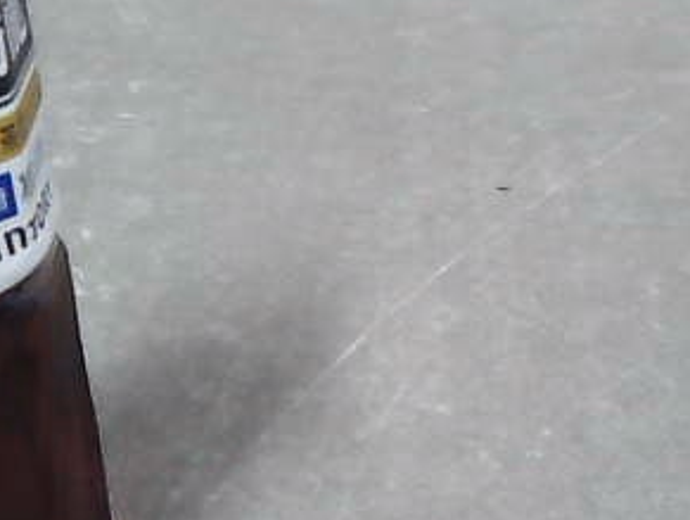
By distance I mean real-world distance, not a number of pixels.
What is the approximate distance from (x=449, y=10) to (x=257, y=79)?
156 mm

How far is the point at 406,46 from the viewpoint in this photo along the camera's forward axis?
0.580 metres

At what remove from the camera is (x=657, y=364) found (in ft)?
1.129

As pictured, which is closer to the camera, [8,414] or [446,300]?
[8,414]

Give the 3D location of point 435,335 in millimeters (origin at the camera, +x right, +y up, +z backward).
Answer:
(30, -25, -356)

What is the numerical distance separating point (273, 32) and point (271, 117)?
11.2cm

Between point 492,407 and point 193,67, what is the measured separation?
0.943ft

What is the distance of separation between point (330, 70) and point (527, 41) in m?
0.121

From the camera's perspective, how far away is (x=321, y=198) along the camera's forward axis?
43.5 cm

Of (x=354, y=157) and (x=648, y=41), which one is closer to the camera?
(x=354, y=157)

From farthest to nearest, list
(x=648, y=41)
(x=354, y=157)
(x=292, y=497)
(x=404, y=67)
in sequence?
(x=648, y=41) → (x=404, y=67) → (x=354, y=157) → (x=292, y=497)

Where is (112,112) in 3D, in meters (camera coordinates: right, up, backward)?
(-0.104, 0.066, -0.493)

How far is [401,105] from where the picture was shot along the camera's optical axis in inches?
20.25

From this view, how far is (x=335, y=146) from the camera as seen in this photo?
47.4cm

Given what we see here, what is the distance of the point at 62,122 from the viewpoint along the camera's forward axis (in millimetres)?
484

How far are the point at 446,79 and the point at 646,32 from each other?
14.8 centimetres

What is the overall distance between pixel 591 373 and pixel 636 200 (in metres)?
0.126

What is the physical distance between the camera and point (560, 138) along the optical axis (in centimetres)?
48.9

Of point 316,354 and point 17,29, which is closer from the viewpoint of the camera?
point 17,29

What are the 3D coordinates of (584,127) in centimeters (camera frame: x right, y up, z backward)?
(11.3, 6.3, -50.1)

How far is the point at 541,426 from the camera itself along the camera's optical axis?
0.317 metres

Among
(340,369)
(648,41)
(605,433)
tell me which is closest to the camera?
(605,433)

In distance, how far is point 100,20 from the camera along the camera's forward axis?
59.6 cm
